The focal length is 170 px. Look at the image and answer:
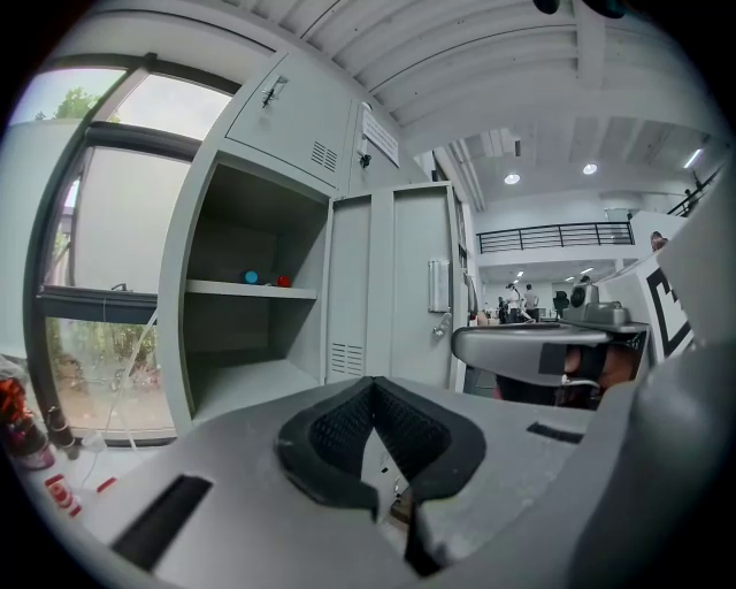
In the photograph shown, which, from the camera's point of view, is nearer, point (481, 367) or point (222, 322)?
point (481, 367)

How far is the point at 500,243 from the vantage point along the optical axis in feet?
17.39

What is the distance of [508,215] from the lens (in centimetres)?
500.7

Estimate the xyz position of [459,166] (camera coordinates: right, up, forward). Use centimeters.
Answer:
(256.3, 364.2, 398.6)

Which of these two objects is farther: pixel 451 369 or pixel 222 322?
pixel 222 322

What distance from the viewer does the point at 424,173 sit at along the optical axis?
81.0 cm

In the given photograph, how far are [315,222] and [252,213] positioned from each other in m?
0.20

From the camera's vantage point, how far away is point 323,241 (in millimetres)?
392

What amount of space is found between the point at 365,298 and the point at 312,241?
228mm

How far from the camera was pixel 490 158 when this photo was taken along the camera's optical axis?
3538 mm

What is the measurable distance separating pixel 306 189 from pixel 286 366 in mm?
453

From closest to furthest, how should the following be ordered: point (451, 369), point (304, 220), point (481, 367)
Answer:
point (481, 367)
point (451, 369)
point (304, 220)

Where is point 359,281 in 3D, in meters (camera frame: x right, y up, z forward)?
(-0.020, 0.024, 0.334)

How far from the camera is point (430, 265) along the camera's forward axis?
0.956 feet

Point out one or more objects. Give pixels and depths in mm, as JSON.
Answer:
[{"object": "door", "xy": [396, 288], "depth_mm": 314}]

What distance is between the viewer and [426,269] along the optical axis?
0.972 feet

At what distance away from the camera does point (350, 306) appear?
0.34 metres

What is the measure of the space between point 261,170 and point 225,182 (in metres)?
0.10
